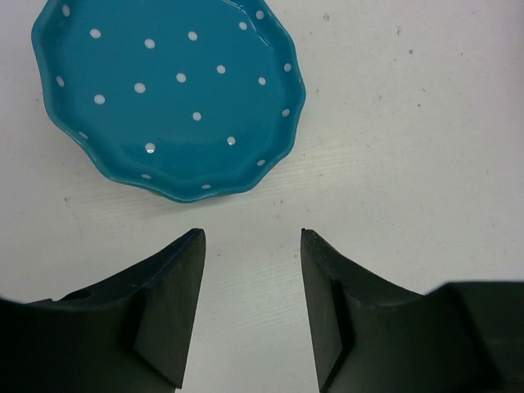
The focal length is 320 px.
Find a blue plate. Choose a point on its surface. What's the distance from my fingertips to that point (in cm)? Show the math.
Where the fingertips would meet: at (251, 236), depth: about 14.9 cm
Blue plate: at (181, 93), depth: about 24.4 cm
Ahead = object depth - fingertip depth = 24.4 - 14.9 = 9.5 cm
Right of the fingertips: about -5.8 cm
Down from the fingertips: about -9.8 cm
Straight-line distance = sqrt(ahead^2 + right^2 + down^2) = sqrt(9.5^2 + (-5.8)^2 + (-9.8)^2) = 14.8 cm
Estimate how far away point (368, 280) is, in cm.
8.5
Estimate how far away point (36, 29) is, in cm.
19.8
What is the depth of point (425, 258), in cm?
36.3
